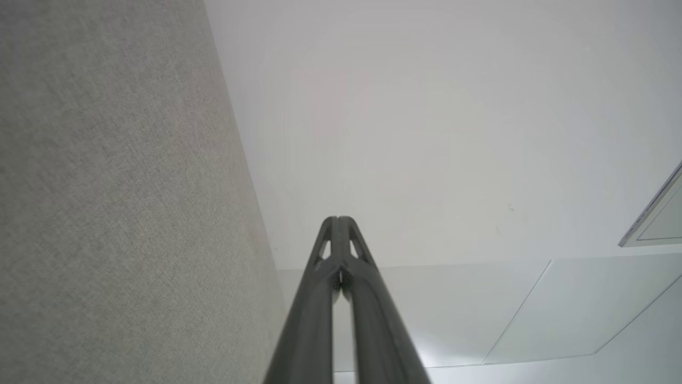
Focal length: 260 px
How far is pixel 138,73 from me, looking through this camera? 18.7 cm
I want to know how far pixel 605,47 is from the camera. 39.5 cm
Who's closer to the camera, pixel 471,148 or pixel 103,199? pixel 103,199
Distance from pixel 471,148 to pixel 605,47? 25.5 cm
